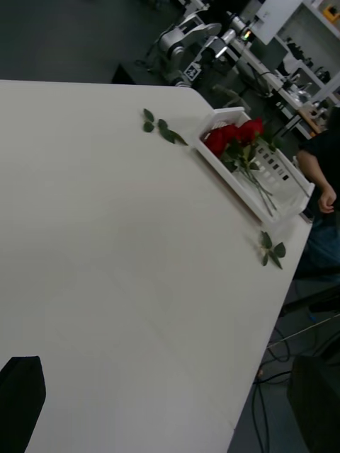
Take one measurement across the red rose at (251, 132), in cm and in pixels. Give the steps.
True size ≈ 6.2 cm
Edges: (247, 121), (254, 139)
Size in the image = √((254 − 247)² + (139 − 121)²) = 19 px
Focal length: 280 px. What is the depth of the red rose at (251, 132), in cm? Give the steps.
Depth = focal length × true size ÷ size in the image = 280 × 6.2 ÷ 19 = 91.4 cm
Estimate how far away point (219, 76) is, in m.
4.253
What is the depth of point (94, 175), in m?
0.533
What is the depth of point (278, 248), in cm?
76.6
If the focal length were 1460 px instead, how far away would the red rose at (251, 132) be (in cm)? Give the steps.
Depth = focal length × true size ÷ size in the image = 1460 × 6.2 ÷ 19 = 476.4 cm
